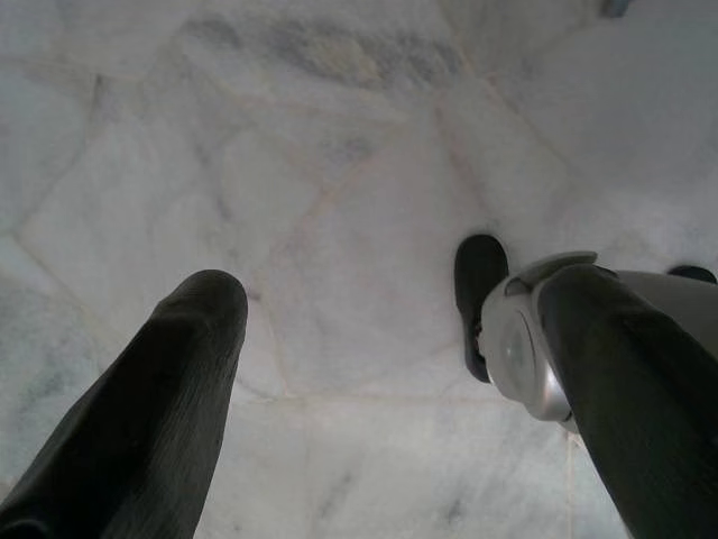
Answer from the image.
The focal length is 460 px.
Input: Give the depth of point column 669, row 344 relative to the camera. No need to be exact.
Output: 68 millimetres
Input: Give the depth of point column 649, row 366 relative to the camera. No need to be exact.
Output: 67 millimetres
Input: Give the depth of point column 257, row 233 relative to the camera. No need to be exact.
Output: 613 millimetres
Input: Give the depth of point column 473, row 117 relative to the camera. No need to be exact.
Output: 571 millimetres
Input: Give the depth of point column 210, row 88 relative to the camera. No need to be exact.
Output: 604 millimetres
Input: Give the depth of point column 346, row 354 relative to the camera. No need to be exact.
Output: 614 millimetres
